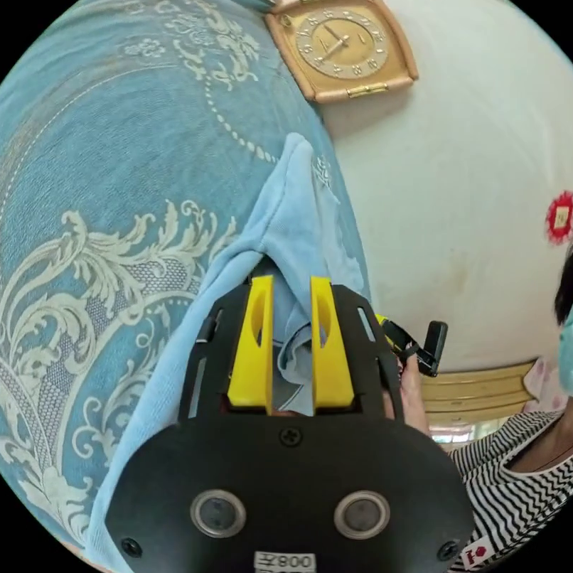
Point column 295, row 119 has a depth from the camera of 43.0 centimeters.
Relative to the camera, point column 367, row 136 sits at a depth of 64.2 centimeters.
From the camera's viewpoint, the closer of point column 371, row 165 and point column 129, row 251 is point column 129, row 251.
The depth of point column 205, row 126 is 21.0 centimeters.
In the real scene, point column 443, row 314 and point column 205, row 126 are separated by 166.4 centimeters, point to point.
The distance between the lens and point column 443, row 314 is 119.5 centimeters.
